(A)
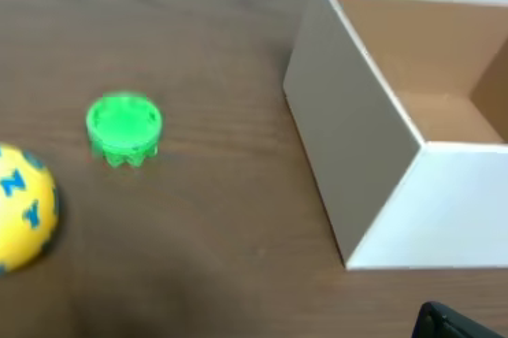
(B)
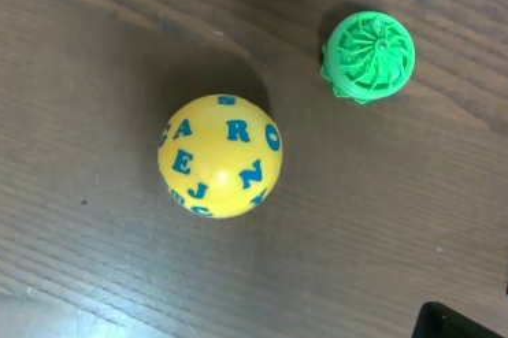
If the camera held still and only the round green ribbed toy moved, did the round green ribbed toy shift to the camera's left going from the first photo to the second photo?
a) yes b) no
b)
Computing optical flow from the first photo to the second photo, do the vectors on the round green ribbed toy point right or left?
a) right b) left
a)
